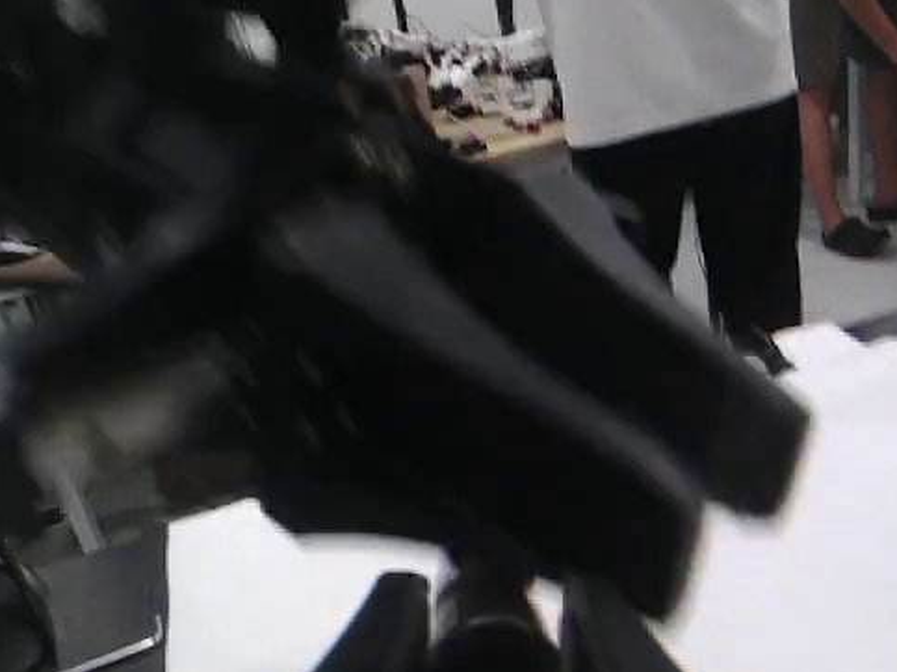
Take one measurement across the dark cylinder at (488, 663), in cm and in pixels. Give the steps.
Physical size ~ 1.6 cm
Edges: (429, 663), (561, 663)
Size in pixels = 561 - 429 = 132 px
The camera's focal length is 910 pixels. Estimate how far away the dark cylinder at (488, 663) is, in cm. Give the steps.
Distance from the camera = focal length * physical size / size in pixels = 910 * 1.6 / 132 = 11.0 cm
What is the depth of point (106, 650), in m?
0.594
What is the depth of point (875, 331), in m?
0.810
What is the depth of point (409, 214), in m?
0.190
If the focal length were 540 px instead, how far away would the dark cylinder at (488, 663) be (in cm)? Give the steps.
Distance from the camera = focal length * physical size / size in pixels = 540 * 1.6 / 132 = 6.5 cm
